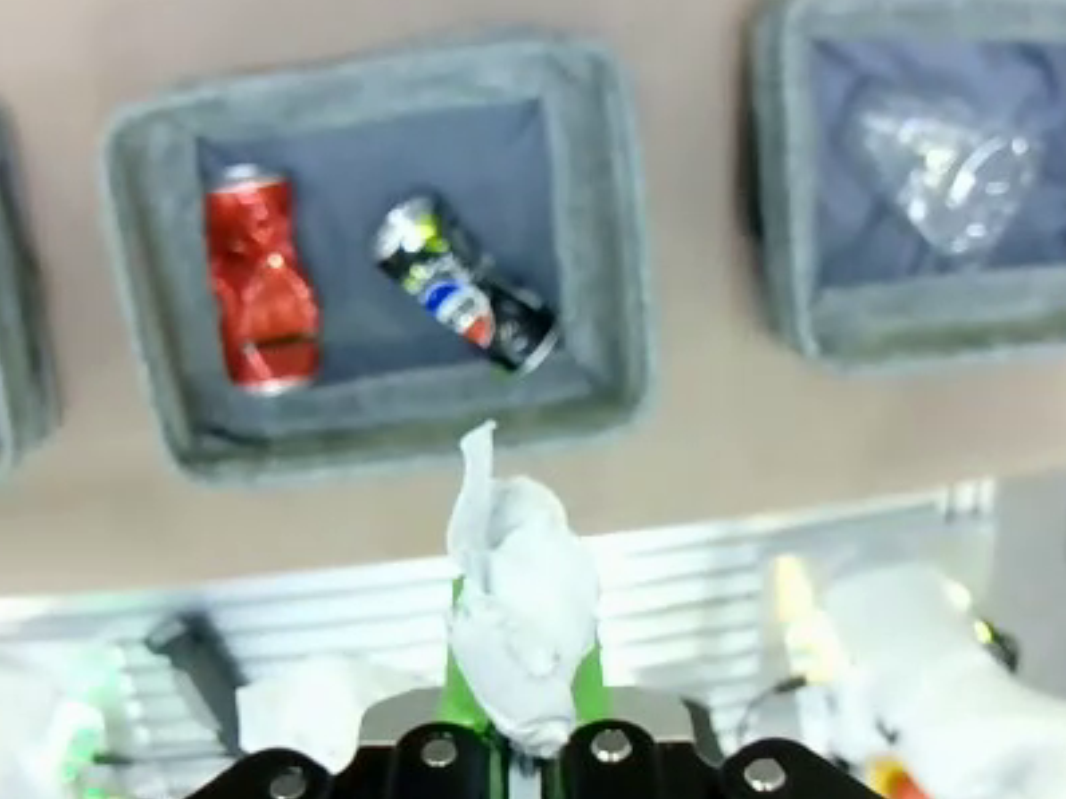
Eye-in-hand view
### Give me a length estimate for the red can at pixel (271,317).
5.1 inches

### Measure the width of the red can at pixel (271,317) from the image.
2.1 inches

